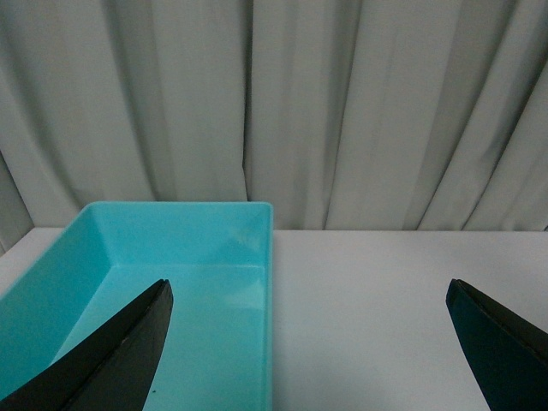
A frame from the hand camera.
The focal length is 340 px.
How far into the scene is point (135, 70), counting from the camera? A rough figure will do.

approx. 432 mm

please estimate depth for point (492, 311)
A rough figure will do.

approx. 83 mm

I need the actual distance from point (238, 387) to point (408, 72), not the on-screen one. A rough figure will do.

approx. 405 mm

What's the depth to point (408, 72)? A rough figure will do.

approx. 415 mm

Determine the distance from point (231, 369) to point (391, 313). A rough figure will do.

approx. 204 mm

is the camera less than 700 mm away from point (238, 387)

yes

Camera-to-point (231, 369) range? A rough figure will do.

approx. 350 mm

